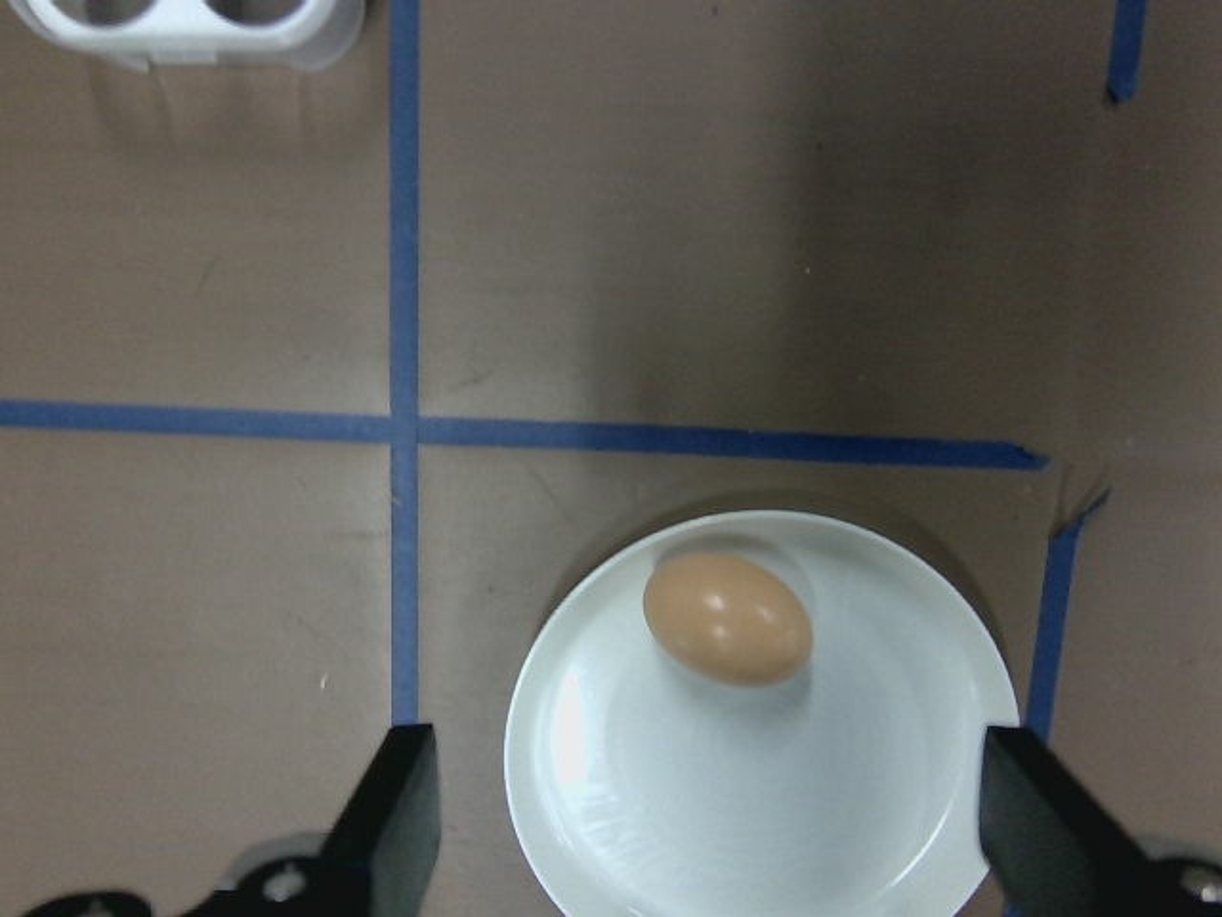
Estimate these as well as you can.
(1) For a two-finger grasp, how wide is the egg in cm?
Solution: Roughly 6.2 cm.
(2) Now find how far the plate at pixel [631, 803] is from the egg at pixel [726, 616]. Answer in cm.
Solution: I get 9.5 cm.
(3) Which lies at the greater depth: the plate or the egg?
Solution: The plate is deeper.
